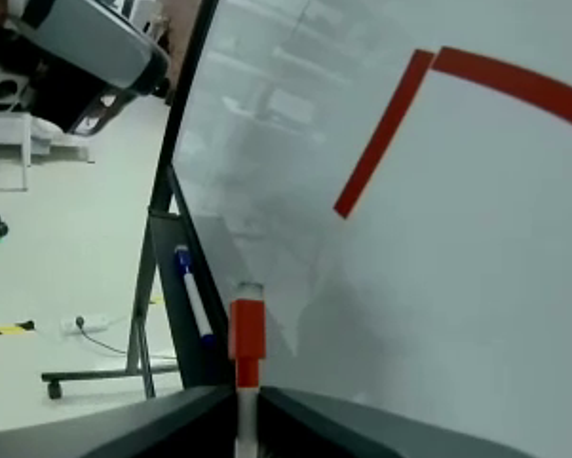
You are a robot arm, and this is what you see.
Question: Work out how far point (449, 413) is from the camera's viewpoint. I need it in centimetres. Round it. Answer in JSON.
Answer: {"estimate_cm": 8}

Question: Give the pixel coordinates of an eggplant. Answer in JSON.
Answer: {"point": null}

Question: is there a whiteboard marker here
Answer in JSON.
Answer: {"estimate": true}

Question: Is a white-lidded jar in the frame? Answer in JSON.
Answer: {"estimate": false}

